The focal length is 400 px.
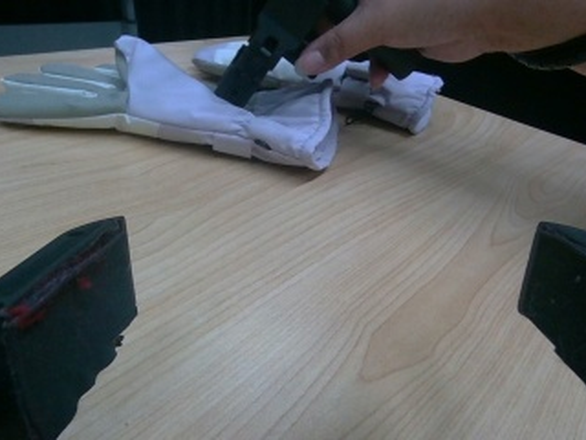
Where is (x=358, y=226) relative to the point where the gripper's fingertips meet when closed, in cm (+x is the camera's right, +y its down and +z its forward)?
(2.9, -0.4, 11.5)

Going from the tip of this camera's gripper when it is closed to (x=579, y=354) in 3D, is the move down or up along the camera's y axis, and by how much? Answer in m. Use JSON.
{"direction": "down", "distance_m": 0.018}

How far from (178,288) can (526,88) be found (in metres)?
0.46

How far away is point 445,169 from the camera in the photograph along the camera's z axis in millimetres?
303

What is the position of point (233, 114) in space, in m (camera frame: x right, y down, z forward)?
(-0.040, -0.070, 0.264)

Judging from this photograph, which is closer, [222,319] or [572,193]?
[222,319]

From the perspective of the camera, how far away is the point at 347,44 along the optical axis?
0.827 ft

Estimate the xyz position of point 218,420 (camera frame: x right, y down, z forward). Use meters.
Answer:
(-0.024, 0.065, 0.128)

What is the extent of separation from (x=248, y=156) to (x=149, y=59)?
104 mm

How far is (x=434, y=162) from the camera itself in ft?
1.02

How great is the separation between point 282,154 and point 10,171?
0.16 m

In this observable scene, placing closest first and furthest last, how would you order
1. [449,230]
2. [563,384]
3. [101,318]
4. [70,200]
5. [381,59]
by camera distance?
[101,318]
[563,384]
[70,200]
[449,230]
[381,59]

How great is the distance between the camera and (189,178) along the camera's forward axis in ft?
0.82

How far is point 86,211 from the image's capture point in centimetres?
21.0

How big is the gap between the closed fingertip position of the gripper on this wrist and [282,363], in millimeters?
59

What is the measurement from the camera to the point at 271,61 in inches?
10.10

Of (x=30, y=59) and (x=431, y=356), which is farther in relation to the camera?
(x=30, y=59)

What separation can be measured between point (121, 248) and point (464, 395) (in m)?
0.13

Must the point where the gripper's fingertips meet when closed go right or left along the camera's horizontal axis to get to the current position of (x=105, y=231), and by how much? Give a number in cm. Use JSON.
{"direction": "left", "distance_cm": 4.6}

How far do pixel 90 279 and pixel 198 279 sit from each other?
110mm

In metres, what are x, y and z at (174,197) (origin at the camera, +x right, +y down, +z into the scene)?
(-0.069, -0.013, 0.231)

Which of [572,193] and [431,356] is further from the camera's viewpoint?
[572,193]

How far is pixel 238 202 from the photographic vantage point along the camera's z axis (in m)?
0.23

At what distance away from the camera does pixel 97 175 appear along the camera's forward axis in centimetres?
24.1

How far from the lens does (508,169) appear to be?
0.31m

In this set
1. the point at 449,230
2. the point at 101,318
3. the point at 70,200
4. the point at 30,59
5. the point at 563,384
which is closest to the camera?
the point at 101,318

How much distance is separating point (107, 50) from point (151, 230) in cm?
36.5
